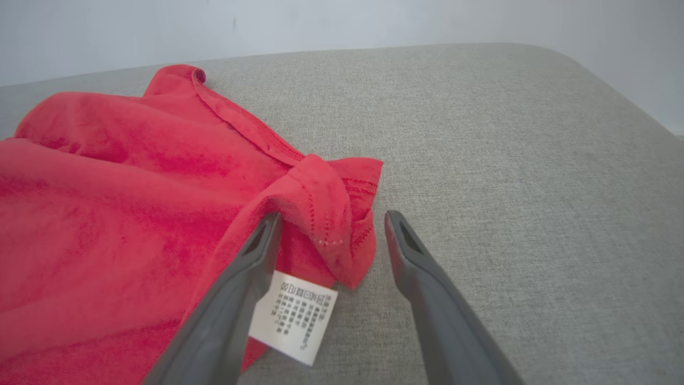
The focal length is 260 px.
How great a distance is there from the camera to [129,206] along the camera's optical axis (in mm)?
144

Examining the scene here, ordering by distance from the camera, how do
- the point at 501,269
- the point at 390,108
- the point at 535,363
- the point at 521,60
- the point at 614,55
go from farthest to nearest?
1. the point at 614,55
2. the point at 521,60
3. the point at 390,108
4. the point at 501,269
5. the point at 535,363

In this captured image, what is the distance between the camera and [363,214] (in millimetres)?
144

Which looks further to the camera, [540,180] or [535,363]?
[540,180]

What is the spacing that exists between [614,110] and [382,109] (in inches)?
7.93

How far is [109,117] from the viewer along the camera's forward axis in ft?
0.602

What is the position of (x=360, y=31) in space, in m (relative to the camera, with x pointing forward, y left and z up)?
(0.440, -0.031, 0.310)

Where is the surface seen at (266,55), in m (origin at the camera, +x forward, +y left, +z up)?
(0.305, 0.090, 0.186)

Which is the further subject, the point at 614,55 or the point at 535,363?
the point at 614,55

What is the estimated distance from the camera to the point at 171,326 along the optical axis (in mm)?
116

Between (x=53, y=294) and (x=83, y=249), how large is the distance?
0.083 ft

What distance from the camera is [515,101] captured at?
215 millimetres

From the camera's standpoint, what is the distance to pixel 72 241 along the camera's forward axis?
0.449 ft

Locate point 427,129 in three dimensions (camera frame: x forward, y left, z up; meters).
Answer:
(0.191, -0.063, 0.061)

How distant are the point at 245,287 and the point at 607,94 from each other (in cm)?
34.4

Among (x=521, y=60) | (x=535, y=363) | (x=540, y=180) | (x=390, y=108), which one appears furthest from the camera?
(x=521, y=60)

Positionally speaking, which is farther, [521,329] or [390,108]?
[390,108]

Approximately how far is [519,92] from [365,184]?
18.4 cm

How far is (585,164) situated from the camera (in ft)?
0.552

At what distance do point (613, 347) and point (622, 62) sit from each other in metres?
0.654

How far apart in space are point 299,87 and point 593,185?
0.769 ft

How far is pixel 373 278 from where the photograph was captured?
0.127 metres

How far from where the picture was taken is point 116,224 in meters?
0.142
